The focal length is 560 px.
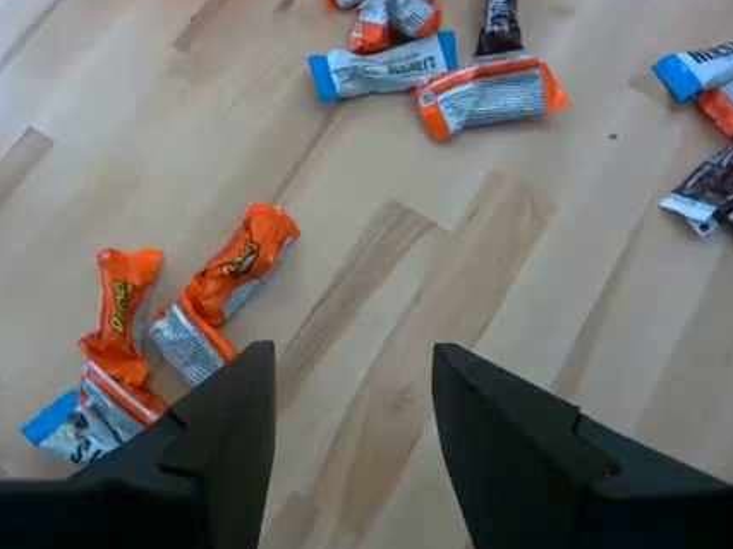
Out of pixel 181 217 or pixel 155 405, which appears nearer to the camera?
pixel 155 405

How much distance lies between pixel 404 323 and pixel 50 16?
1.031 feet

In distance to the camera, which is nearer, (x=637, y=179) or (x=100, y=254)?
(x=100, y=254)

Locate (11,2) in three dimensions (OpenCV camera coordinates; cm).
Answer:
(-24.6, -18.9, 35.6)

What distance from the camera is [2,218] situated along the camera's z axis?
1.040 feet

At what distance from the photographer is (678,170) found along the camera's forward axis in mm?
344

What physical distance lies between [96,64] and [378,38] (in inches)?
7.26

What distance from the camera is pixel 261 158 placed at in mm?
335

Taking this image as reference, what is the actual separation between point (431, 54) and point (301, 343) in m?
0.193

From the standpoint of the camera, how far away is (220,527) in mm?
63

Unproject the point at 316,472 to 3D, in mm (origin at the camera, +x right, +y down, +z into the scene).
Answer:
(-27, 104, 291)

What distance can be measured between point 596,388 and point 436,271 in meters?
0.104

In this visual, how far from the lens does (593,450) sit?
68 millimetres

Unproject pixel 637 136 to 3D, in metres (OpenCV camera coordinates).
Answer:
(0.161, -0.083, 0.349)

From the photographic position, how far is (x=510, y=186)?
337 millimetres

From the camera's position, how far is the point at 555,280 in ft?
1.063

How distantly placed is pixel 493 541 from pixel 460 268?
24.2cm

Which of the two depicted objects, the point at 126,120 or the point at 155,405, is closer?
the point at 155,405

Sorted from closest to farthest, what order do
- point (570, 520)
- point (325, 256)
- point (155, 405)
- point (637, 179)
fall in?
point (570, 520) < point (155, 405) < point (325, 256) < point (637, 179)

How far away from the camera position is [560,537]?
0.067 metres

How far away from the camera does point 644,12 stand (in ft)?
1.221

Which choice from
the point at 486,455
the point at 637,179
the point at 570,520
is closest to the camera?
the point at 570,520

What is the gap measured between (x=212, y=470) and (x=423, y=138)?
1.004ft
